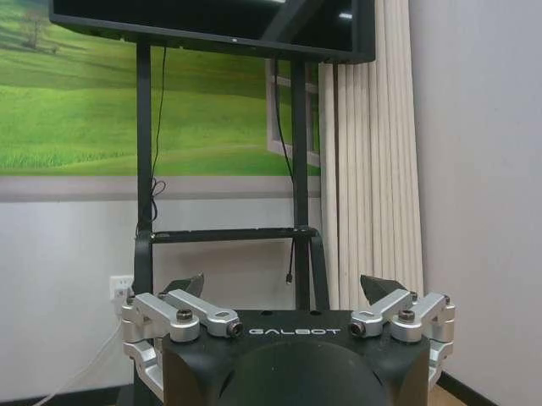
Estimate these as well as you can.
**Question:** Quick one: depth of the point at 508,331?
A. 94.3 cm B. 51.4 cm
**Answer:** A.

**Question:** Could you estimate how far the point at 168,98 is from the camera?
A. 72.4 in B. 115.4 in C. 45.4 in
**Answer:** C.

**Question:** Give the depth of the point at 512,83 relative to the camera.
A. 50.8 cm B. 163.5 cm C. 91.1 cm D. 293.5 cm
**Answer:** C.

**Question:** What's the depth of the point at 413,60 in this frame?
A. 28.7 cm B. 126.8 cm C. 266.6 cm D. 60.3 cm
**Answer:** B.

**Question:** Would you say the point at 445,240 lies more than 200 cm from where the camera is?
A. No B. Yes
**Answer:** A.

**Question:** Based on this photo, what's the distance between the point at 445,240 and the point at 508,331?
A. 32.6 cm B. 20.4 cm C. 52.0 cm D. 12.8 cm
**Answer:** A.

